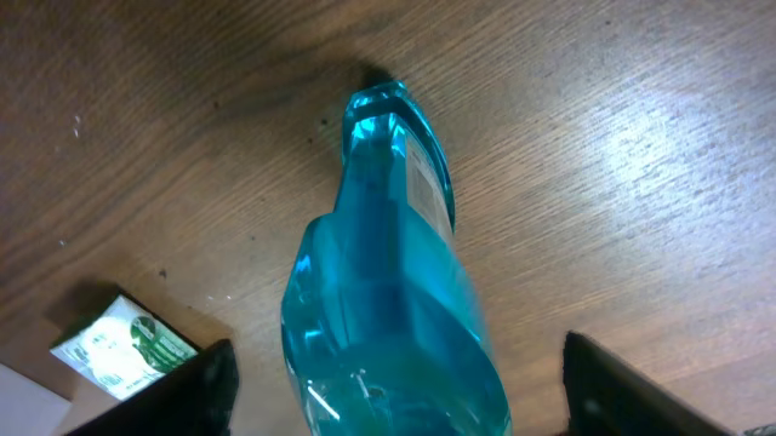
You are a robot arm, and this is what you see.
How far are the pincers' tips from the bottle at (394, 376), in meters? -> Roughly 0.036m
